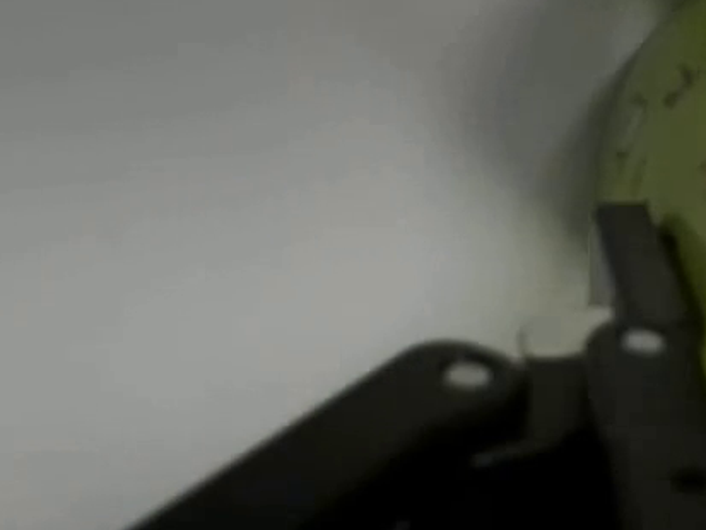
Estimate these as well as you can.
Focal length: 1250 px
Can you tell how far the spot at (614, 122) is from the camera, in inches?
about 8.2 inches
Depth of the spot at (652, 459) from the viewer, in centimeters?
about 10.1 centimeters
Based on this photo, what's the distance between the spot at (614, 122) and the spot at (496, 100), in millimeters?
about 23 millimeters
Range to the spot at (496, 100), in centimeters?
about 22.2 centimeters
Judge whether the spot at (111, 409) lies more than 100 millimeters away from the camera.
yes
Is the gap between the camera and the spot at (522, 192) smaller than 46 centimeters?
yes
